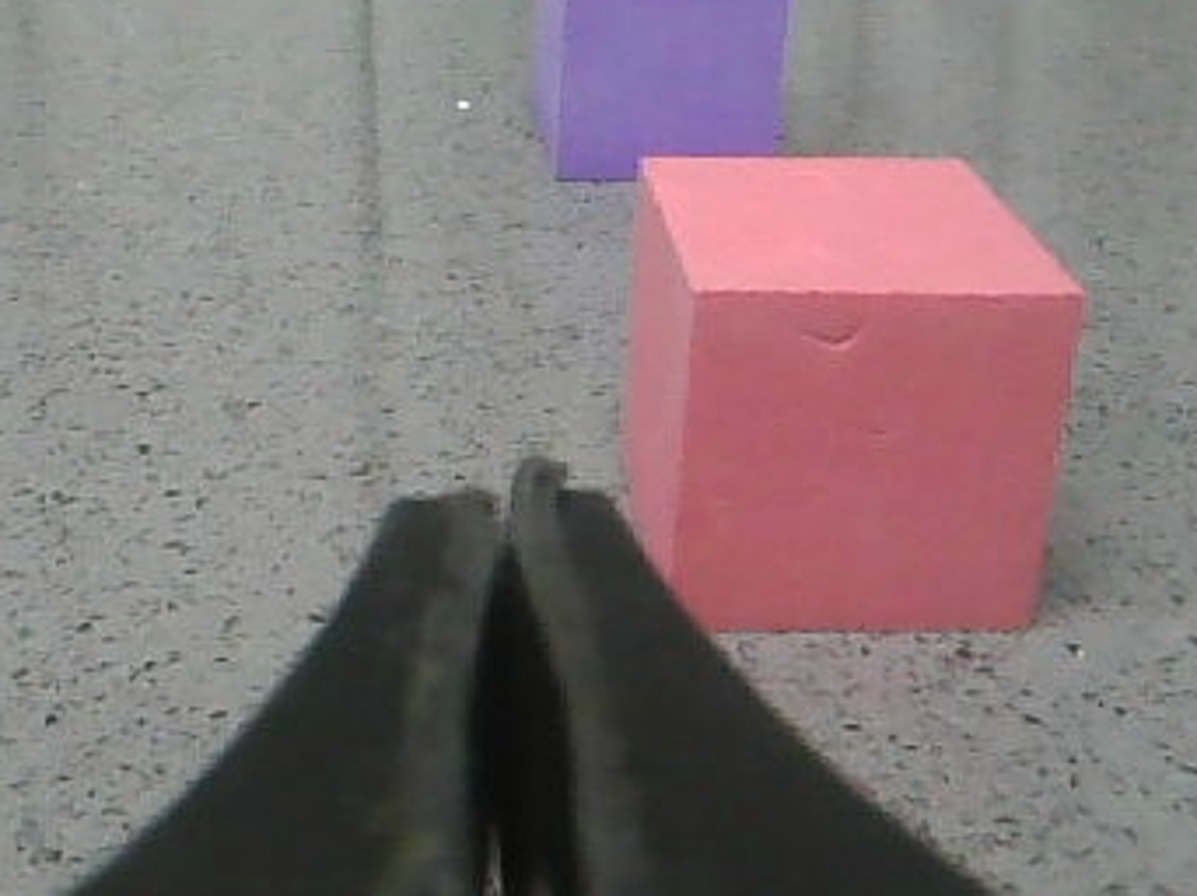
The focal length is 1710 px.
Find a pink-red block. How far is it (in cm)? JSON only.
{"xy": [855, 330], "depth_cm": 25.7}
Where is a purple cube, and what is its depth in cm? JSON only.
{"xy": [659, 8], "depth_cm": 45.4}
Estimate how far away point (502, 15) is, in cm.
63.0
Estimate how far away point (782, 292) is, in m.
0.26
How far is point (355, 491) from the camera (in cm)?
31.4
